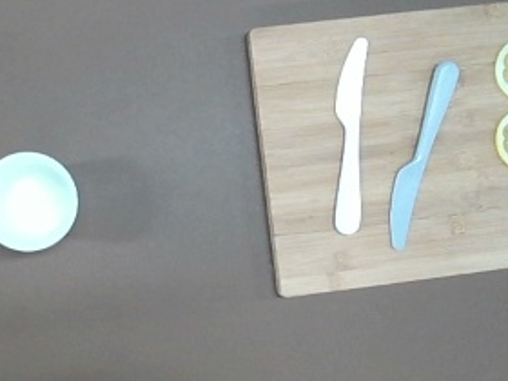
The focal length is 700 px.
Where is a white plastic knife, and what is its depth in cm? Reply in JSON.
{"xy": [443, 80], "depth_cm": 61.6}
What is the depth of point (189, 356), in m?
0.627
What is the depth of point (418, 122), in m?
0.619
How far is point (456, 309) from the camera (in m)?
0.640
